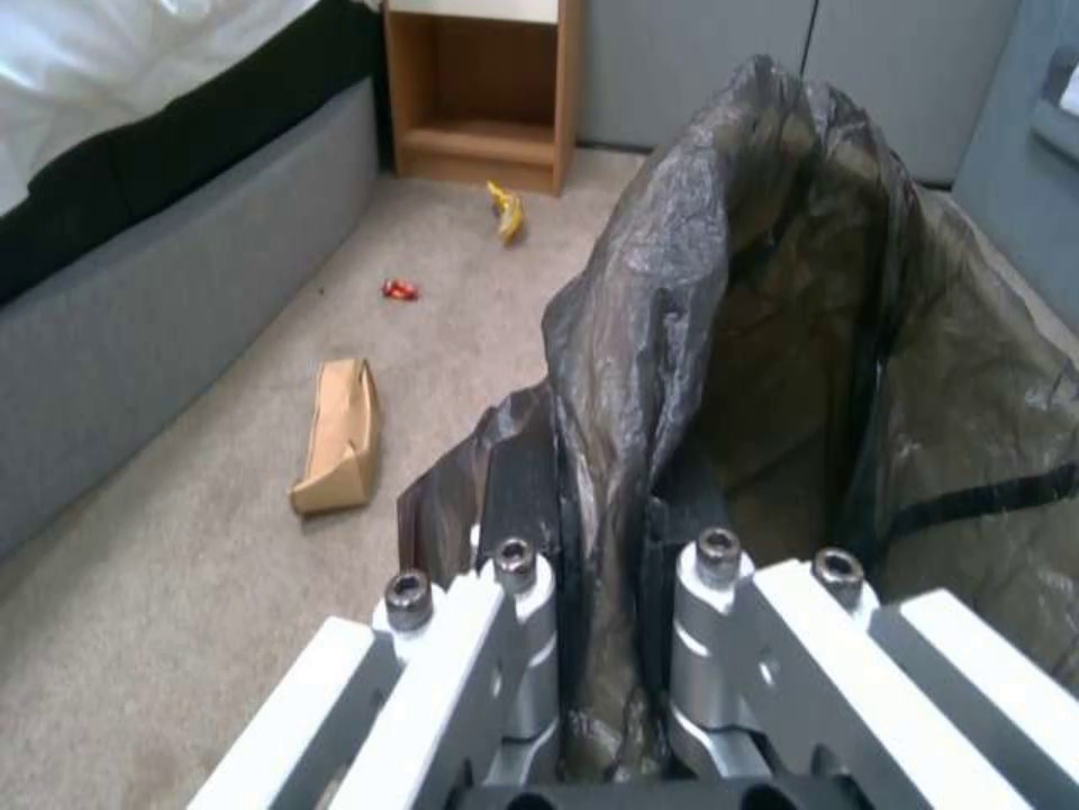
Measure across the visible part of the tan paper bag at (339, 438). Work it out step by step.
Physical size ≈ 8.3 cm
Edges: (310, 432), (378, 448)
Size in pixels = √((378 − 310)² + (448 − 432)²) = 70 px
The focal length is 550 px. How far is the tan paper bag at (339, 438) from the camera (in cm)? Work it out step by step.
Depth = focal length × physical size ÷ size in pixels = 550 × 8.3 ÷ 70 = 65.2 cm
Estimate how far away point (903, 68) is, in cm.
130.7
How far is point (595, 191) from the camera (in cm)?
132.5
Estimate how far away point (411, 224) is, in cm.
116.3
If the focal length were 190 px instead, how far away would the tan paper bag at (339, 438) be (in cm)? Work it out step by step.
Depth = focal length × physical size ÷ size in pixels = 190 × 8.3 ÷ 70 = 22.5 cm
